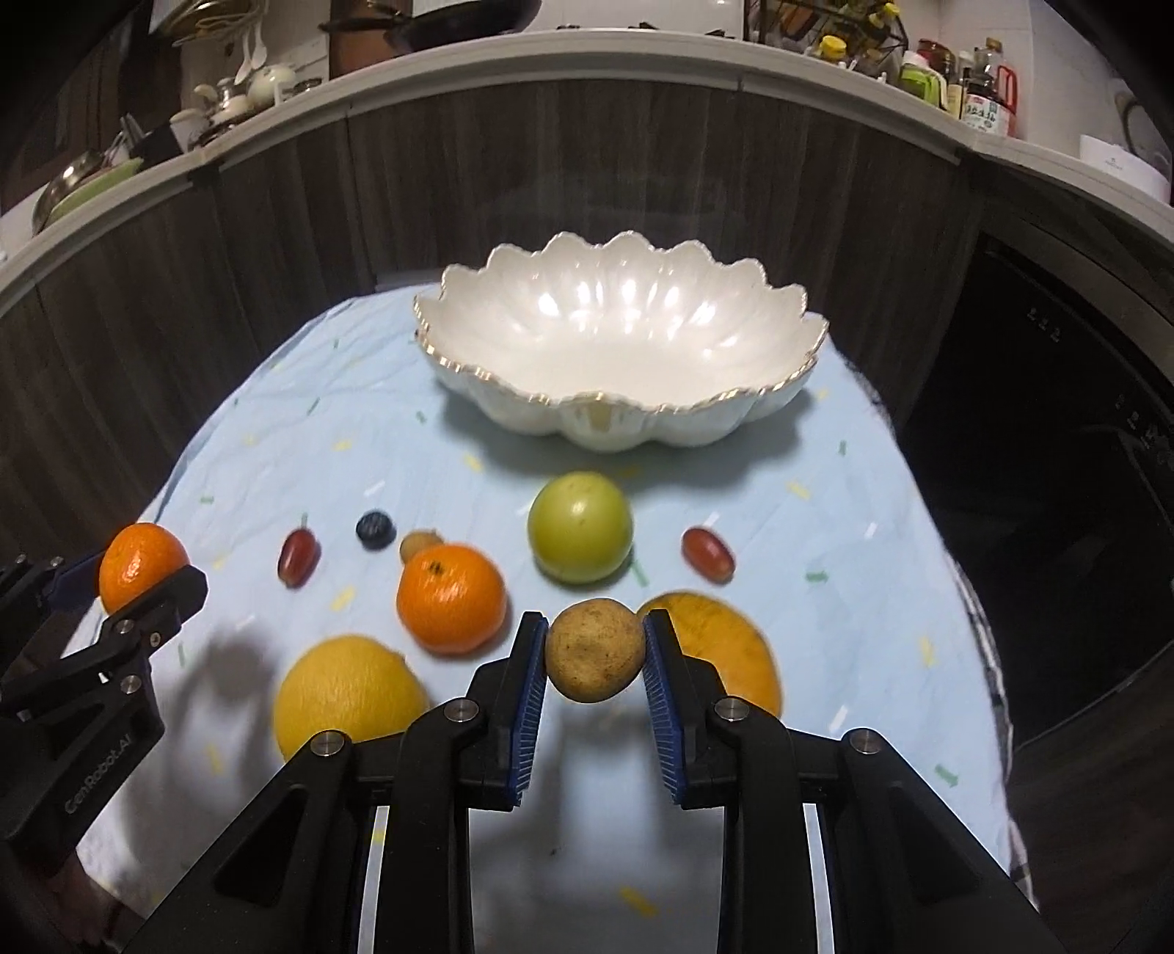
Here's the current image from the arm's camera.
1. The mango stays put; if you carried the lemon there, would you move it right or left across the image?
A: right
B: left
A: right
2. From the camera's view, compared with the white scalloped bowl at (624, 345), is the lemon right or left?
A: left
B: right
A: left
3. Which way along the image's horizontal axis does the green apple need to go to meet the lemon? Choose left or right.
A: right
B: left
B: left
